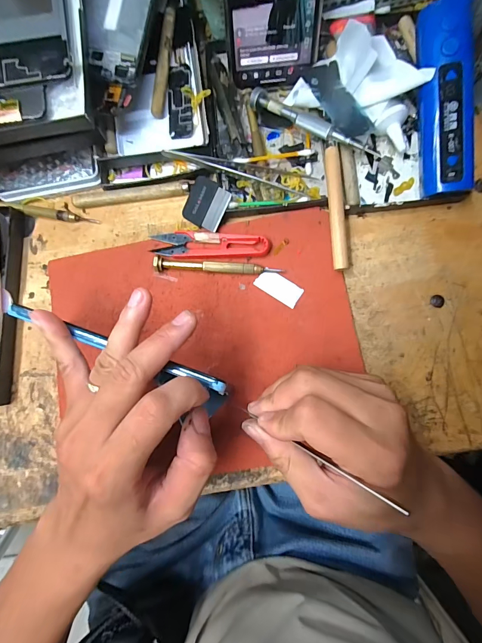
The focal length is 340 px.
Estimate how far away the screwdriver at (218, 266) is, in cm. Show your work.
Edge pixels: (152, 261), (283, 272)
True span across the line of sight ≈ 11.0 cm
Span in the image = √((283 − 152)² + (272 − 261)²) = 131 px
Depth = focal length × true span / span in the image = 340 × 11.0 / 131 = 28.5 cm
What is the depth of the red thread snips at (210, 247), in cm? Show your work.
Edge pixels: (151, 250), (271, 249)
True span across the line of sight ≈ 10.1 cm
Span in the image = √((271 − 151)² + (250 − 249)²) = 120 px
Depth = focal length × true span / span in the image = 340 × 10.1 / 120 = 28.6 cm
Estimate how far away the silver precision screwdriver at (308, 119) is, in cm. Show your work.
Edge pixels: (250, 95), (381, 158)
True span across the line of sight ≈ 11.6 cm
Span in the image = √((381 − 250)² + (158 − 95)²) = 145 px
Depth = focal length × true span / span in the image = 340 × 11.6 / 145 = 27.2 cm
